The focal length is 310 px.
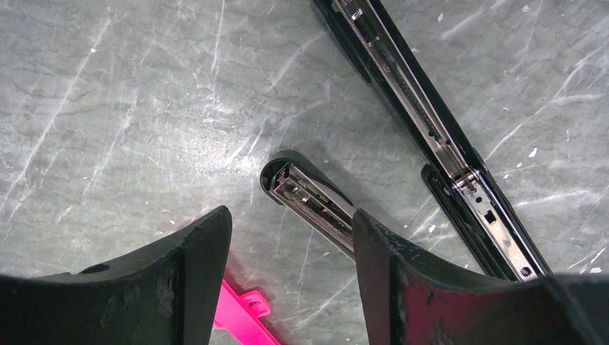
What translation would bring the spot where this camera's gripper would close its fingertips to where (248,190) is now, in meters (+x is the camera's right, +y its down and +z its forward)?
(-0.032, -0.007, 0.064)

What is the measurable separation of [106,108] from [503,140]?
0.825 feet

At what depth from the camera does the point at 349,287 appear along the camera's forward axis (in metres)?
0.251

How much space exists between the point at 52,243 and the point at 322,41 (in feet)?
0.800

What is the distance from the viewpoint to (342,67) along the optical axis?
180 mm

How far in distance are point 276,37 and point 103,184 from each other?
0.152 metres

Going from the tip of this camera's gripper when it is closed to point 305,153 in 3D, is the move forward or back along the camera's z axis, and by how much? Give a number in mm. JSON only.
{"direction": "forward", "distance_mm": 53}

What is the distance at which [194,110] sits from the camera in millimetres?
190

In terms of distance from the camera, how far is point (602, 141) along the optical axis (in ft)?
0.657

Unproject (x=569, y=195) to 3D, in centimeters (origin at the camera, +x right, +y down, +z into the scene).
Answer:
(18.8, 1.5, 21.7)

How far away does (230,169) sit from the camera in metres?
0.207

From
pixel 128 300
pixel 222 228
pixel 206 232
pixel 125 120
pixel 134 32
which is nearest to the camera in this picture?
pixel 128 300

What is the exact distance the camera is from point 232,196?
0.706 feet

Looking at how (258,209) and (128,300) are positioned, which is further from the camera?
(258,209)

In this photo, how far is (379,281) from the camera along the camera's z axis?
0.095 m

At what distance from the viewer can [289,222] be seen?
224 mm

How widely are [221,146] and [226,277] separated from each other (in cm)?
11.0

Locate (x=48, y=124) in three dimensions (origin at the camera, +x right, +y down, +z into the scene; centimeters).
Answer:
(-16.1, -3.1, 19.3)

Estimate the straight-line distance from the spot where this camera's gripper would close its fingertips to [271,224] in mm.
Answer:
80

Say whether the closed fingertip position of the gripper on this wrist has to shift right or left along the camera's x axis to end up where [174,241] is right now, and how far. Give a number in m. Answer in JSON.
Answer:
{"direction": "left", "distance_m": 0.035}

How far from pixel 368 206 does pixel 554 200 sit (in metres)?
0.133

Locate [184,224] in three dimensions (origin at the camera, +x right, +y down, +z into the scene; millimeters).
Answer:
(-86, 36, 224)

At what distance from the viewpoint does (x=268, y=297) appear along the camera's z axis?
0.254 metres

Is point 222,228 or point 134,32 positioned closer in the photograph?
point 222,228

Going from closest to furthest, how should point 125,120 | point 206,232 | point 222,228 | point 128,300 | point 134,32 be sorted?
1. point 128,300
2. point 206,232
3. point 222,228
4. point 134,32
5. point 125,120

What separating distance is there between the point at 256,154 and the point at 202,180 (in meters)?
0.042

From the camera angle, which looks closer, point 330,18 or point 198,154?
point 330,18
